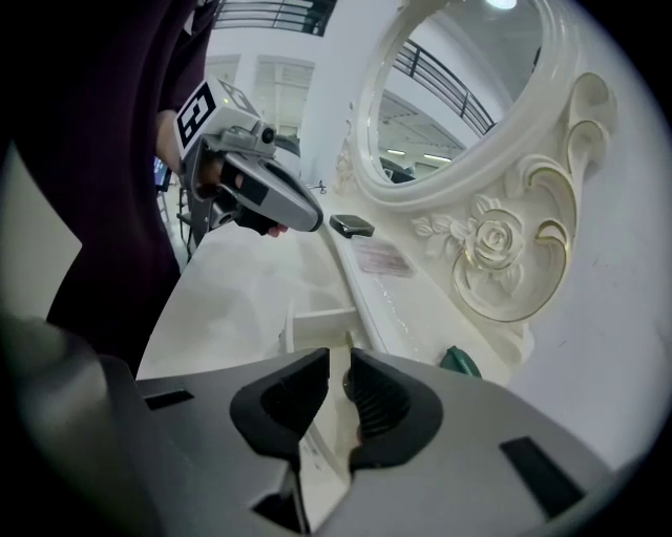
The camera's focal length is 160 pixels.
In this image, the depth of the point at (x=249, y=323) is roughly 20.2 cm.
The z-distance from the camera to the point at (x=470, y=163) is 13.7 cm.
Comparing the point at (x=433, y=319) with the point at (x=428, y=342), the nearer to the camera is the point at (x=428, y=342).
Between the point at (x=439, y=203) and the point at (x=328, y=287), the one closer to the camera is the point at (x=439, y=203).
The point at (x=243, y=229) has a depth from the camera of 38.0 cm.
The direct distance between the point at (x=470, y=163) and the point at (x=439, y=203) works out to 7.0 cm.
